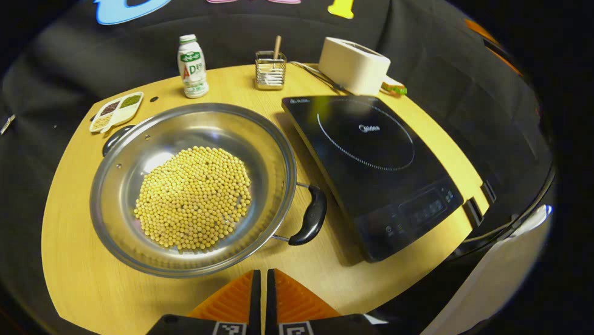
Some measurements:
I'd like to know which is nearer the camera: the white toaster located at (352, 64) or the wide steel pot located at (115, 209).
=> The wide steel pot, I think.
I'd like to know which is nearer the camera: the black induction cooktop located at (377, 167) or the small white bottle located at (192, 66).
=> The black induction cooktop, I think.
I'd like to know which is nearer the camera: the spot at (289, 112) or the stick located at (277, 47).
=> The spot at (289, 112), I think.
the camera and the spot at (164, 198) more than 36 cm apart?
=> no
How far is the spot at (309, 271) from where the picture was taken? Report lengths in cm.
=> Estimated at 21.4 cm.
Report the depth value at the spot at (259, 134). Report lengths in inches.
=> About 10.5 in.
